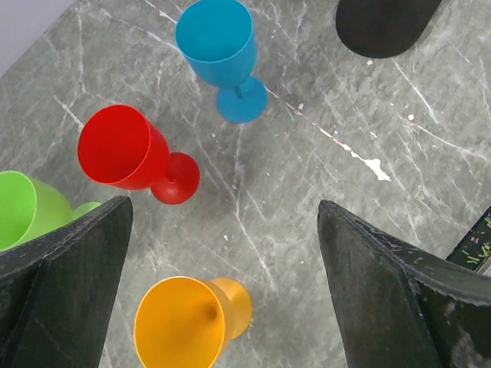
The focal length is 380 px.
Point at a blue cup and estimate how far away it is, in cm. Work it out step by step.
Position in the image: (214, 31)
Opposite edges: (199, 76), (255, 41)
Size in the image = sqrt((255 - 199)**2 + (76 - 41)**2) = 66 px
Actual size ~ 7.2 cm
Distance = focal length * actual size / size in the image = 380 * 7.2 / 66 = 41.5 cm
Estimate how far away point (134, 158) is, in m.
0.456
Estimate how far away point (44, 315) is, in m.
0.087
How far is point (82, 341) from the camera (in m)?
0.111
